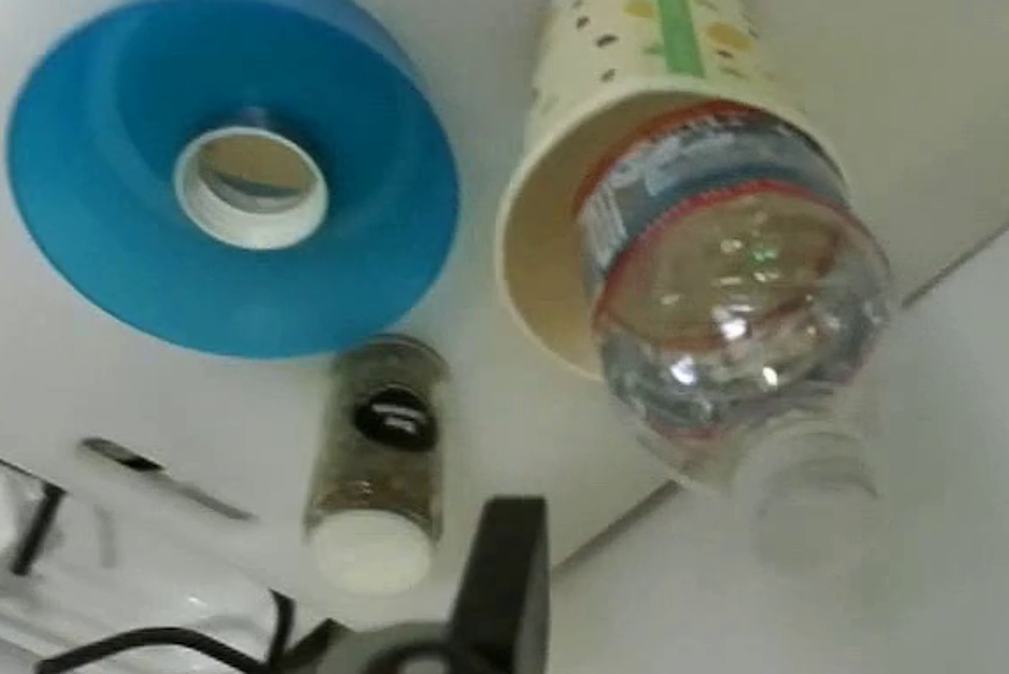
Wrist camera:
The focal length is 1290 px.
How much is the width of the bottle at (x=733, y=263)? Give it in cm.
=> 5.7 cm.
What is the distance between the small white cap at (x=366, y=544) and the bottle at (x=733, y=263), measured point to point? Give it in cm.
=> 20.4 cm.
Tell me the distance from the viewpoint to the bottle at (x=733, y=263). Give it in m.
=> 0.237 m.
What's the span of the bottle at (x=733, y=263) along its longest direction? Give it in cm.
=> 9.6 cm.
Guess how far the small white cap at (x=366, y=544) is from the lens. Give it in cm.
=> 39.9 cm.
